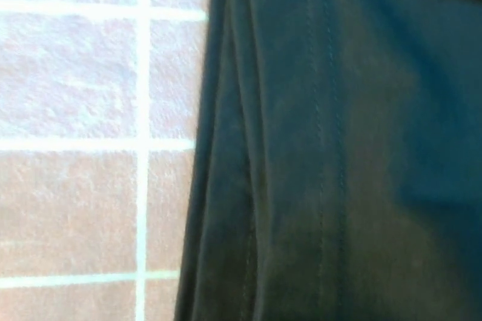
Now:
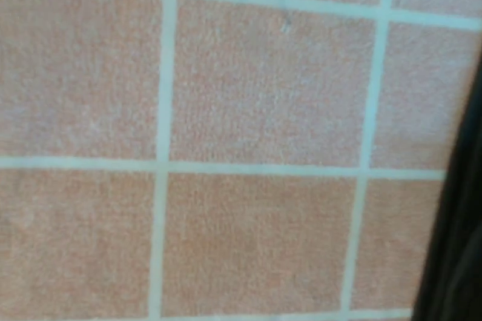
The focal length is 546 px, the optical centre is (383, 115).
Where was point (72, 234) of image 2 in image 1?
out of view
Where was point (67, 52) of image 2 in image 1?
out of view
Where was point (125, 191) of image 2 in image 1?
out of view
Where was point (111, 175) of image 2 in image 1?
out of view
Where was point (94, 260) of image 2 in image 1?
out of view
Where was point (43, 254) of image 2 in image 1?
out of view
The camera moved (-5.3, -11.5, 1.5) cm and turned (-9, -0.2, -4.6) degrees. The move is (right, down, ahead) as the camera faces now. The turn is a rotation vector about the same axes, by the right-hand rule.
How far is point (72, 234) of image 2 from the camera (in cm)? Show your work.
Same point in image 1: out of view, so can't triangulate
Depth ≈ 12.4 cm
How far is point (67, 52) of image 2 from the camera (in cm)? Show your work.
Same point in image 1: out of view, so can't triangulate
Depth ≈ 11.4 cm
